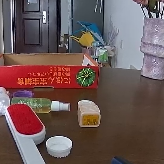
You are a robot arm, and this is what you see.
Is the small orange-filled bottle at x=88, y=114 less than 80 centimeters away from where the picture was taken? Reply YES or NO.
YES
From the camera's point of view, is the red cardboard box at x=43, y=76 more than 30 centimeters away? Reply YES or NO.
YES
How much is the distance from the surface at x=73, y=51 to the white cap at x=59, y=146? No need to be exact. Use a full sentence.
distance from the surface at x=73, y=51 to the white cap at x=59, y=146 is roughly 321 centimeters
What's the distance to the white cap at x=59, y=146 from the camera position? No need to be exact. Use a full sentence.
Measured from the camera, the white cap at x=59, y=146 is 31 centimeters away.
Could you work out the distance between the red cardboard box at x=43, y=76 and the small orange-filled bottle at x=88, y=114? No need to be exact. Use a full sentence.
From the red cardboard box at x=43, y=76 to the small orange-filled bottle at x=88, y=114 it is 24 centimeters.
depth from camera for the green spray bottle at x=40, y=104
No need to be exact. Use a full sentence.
The depth of the green spray bottle at x=40, y=104 is 44 centimeters.
